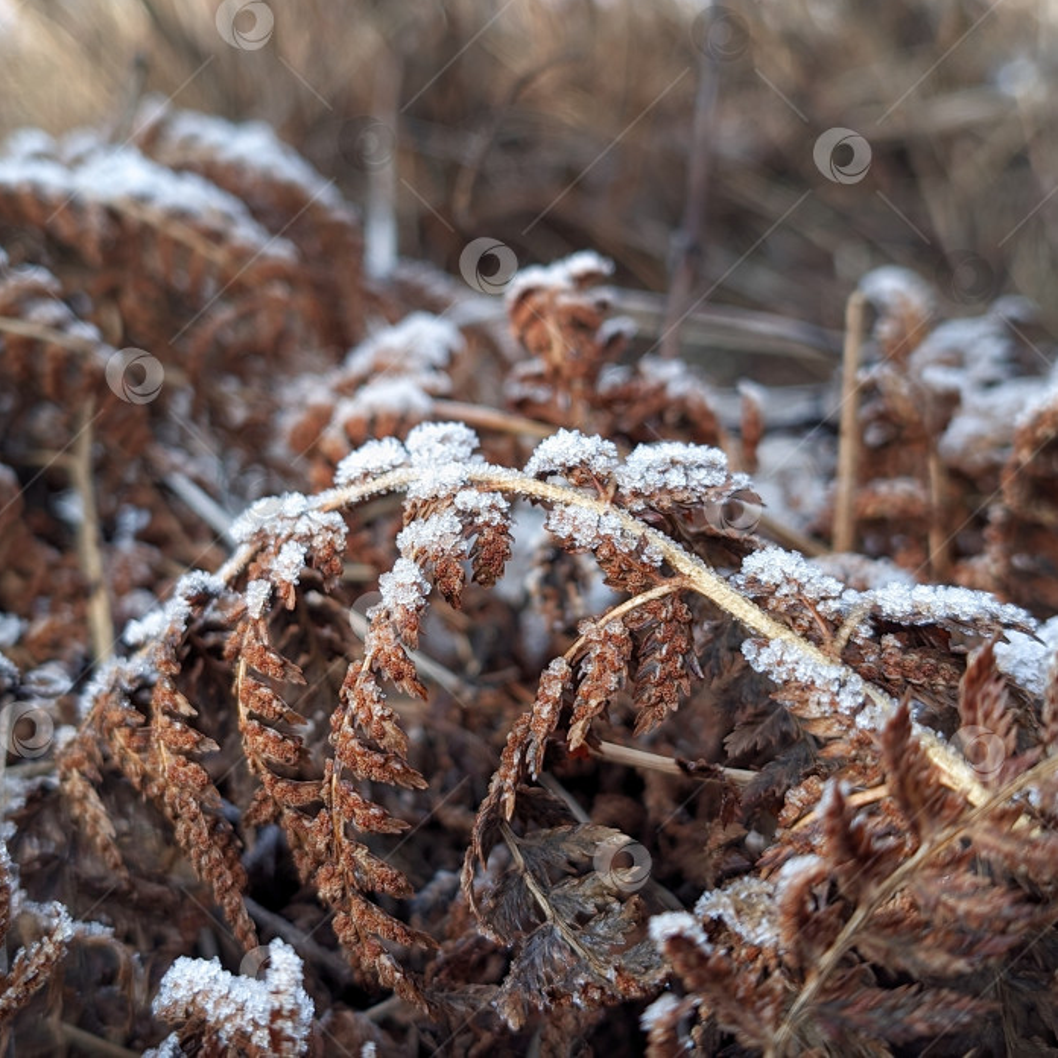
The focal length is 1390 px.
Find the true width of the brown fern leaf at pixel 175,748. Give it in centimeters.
1.7 cm
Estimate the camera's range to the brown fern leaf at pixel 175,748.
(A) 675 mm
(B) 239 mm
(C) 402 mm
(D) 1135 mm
(B)
